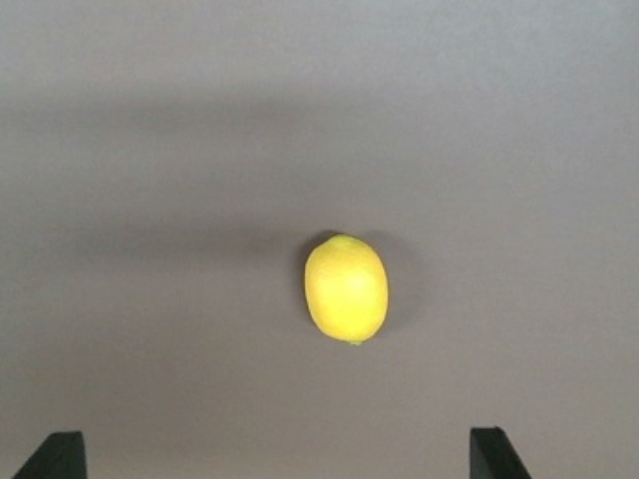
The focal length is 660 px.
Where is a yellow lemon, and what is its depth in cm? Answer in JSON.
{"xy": [346, 289], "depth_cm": 47.2}
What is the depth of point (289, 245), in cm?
52.0
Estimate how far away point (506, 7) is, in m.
0.467
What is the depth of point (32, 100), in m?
0.502
